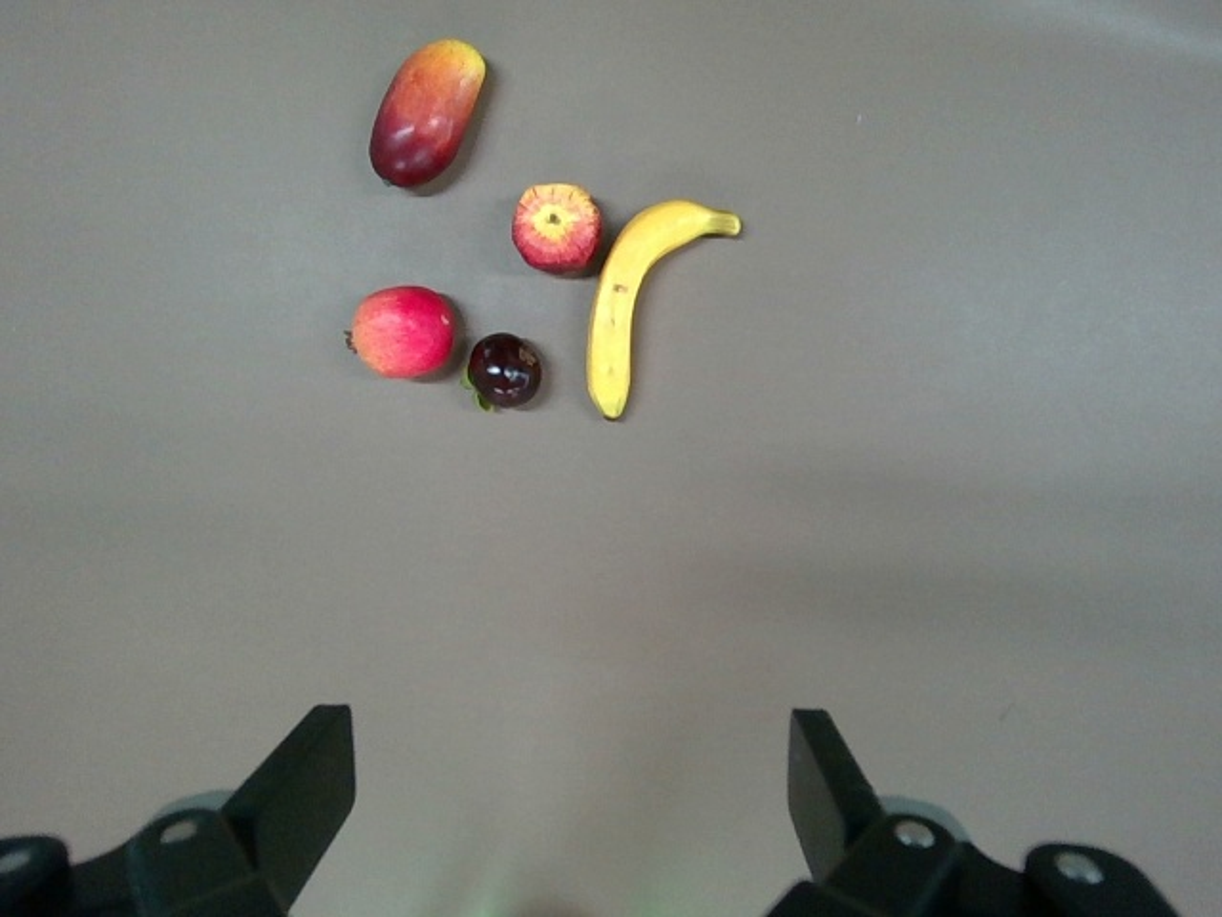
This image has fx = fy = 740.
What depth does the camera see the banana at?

0.580 m

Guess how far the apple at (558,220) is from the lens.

0.557 m

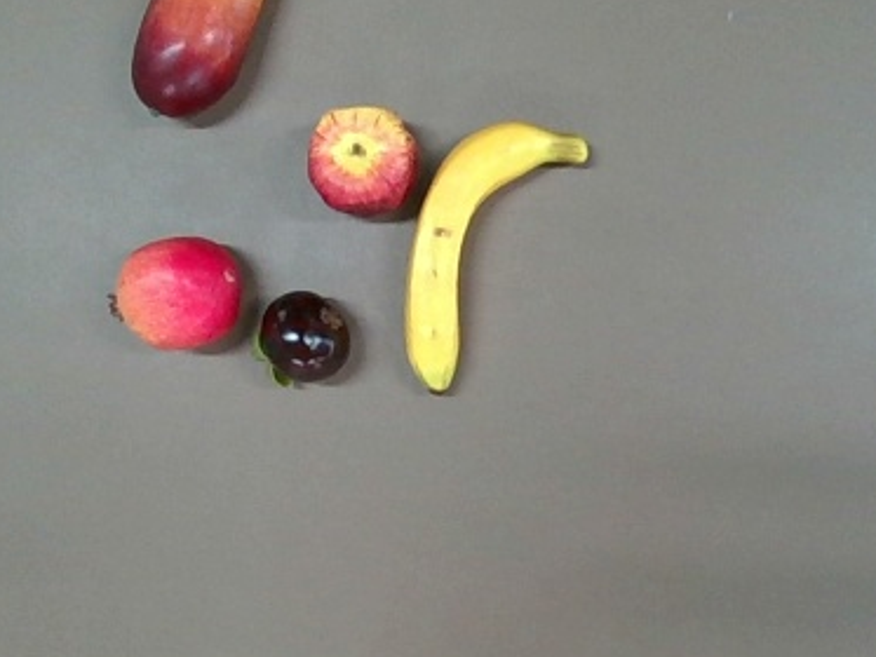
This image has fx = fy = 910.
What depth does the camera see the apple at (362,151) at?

0.560 m

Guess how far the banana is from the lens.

0.583 m

